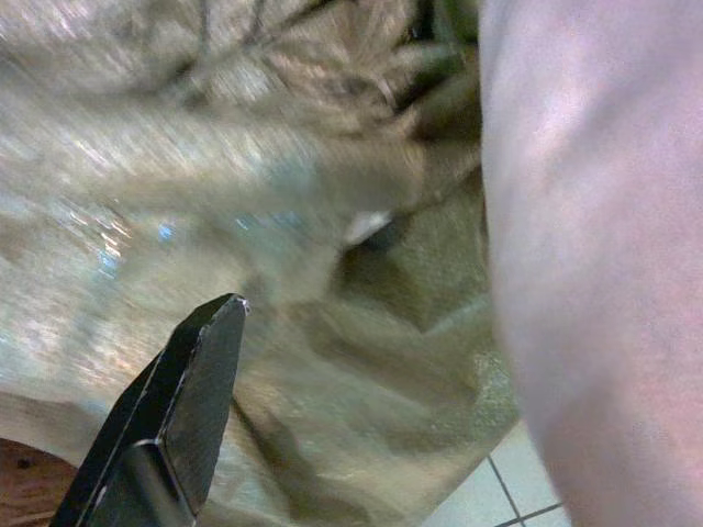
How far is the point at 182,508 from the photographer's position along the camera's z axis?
77 millimetres

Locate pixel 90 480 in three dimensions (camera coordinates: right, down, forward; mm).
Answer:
(-38, 32, 64)

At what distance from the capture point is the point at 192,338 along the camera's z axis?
0.09 meters

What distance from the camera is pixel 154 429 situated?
7.0cm

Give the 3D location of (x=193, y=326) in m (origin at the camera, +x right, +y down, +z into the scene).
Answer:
(-0.032, 0.013, 0.089)

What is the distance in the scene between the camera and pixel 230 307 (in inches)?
3.91

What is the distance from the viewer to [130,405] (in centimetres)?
7.5

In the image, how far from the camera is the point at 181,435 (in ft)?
0.25

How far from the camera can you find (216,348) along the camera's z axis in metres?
0.09

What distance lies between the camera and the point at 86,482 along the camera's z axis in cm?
6.4

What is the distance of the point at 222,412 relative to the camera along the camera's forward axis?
0.310 feet

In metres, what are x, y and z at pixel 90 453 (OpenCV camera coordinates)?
(-0.042, 0.030, 0.070)
